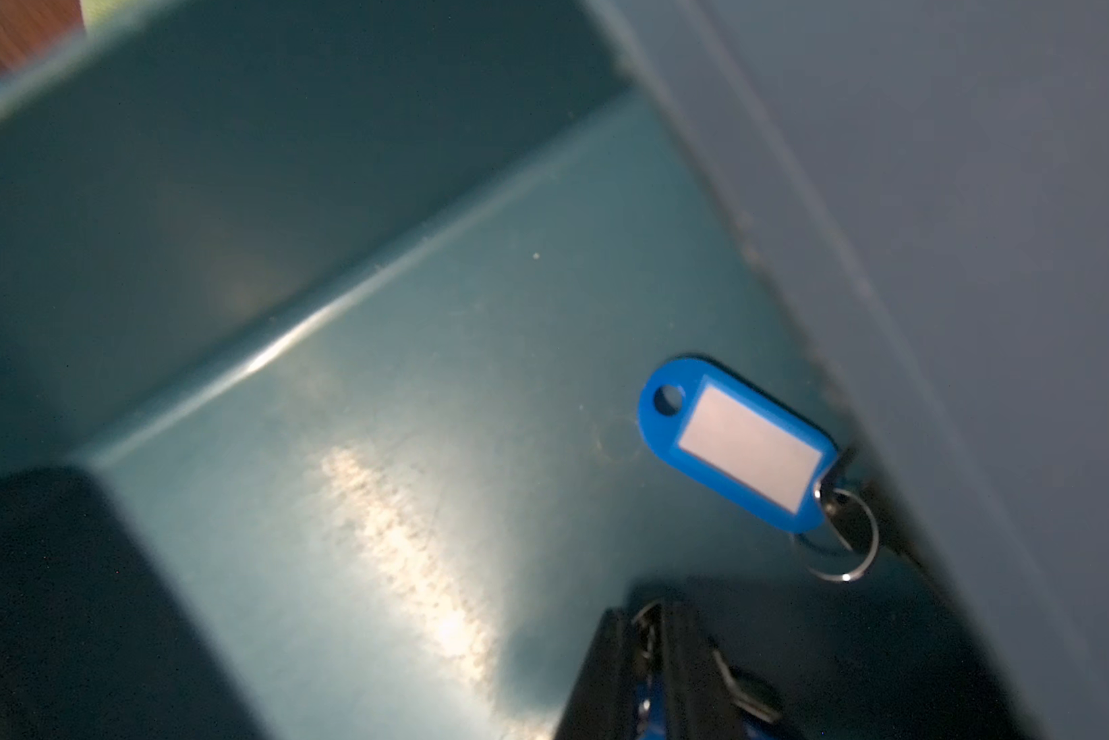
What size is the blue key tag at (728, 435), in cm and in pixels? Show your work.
True span ≈ 4.2 cm
Endpoints: (645, 386), (813, 487)
Apparent span = √((813 − 645)² + (487 − 386)²) = 196 px
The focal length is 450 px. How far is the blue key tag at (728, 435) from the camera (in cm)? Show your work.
Distance = focal length × true span ÷ apparent span = 450 × 4.2 ÷ 196 = 9.6 cm
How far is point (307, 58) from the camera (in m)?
0.055
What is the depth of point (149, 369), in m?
0.087
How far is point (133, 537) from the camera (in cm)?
9.7
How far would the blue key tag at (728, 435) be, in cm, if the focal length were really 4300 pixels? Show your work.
Distance = focal length × true span ÷ apparent span = 4300 × 4.2 ÷ 196 = 92.1 cm
